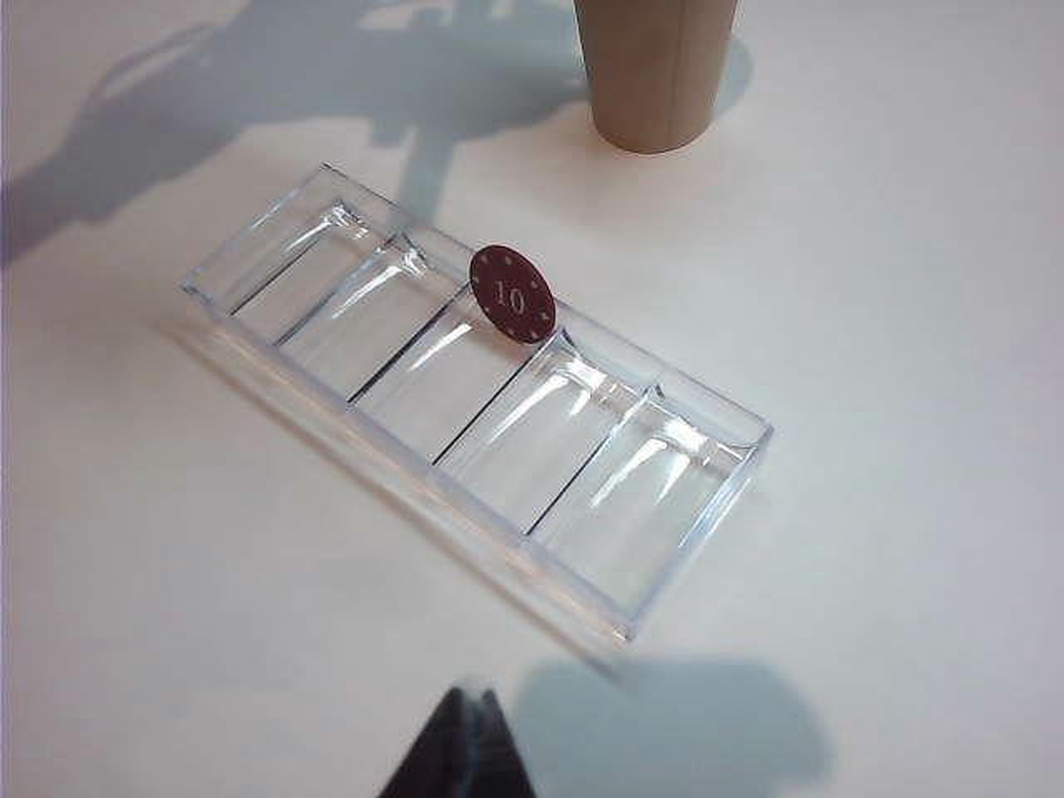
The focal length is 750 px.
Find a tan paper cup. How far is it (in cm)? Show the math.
Location: (652, 50)
Edges: (589, 76), (719, 76)
Span in pixels = 719 - 589 = 130 px
Physical span ≈ 5.1 cm
Distance = focal length × physical span / span in pixels = 750 × 5.1 / 130 = 29.4 cm
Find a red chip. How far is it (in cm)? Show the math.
Location: (511, 291)
Edges: (478, 251), (546, 335)
Span in pixels = √((546 - 478)² + (335 - 251)²) = 108 px
Physical span ≈ 3.7 cm
Distance = focal length × physical span / span in pixels = 750 × 3.7 / 108 = 25.7 cm
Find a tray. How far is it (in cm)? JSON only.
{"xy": [577, 464], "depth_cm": 25.4}
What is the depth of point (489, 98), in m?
0.354
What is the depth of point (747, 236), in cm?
29.6
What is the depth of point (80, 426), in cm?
28.4
